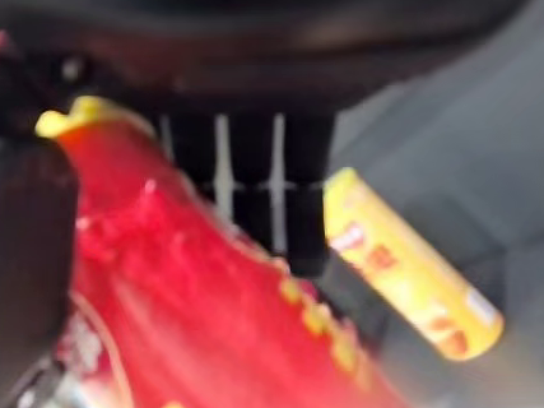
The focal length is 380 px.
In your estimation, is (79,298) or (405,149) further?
(405,149)

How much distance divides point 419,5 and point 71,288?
85 mm

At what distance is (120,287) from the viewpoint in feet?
0.273

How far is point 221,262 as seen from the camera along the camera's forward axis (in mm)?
93

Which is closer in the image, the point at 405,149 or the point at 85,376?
the point at 85,376

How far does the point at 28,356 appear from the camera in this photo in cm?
7.7

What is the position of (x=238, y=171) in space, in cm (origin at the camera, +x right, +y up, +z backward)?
(-1.1, 1.0, -12.0)

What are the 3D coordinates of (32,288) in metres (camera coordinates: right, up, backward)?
(-0.048, -0.017, -0.073)

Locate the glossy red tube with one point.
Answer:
[252,379]

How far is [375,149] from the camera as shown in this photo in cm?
48.5

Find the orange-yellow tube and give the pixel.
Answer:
(413, 279)

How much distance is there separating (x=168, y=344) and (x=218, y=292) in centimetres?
1.6

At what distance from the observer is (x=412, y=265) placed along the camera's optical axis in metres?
0.365

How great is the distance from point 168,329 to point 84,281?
22 mm

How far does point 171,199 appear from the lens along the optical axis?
3.65 inches

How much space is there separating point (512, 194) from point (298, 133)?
0.391m

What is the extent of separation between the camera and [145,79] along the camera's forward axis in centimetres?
7.1

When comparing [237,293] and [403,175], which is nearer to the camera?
[237,293]

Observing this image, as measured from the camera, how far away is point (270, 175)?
4.90 inches
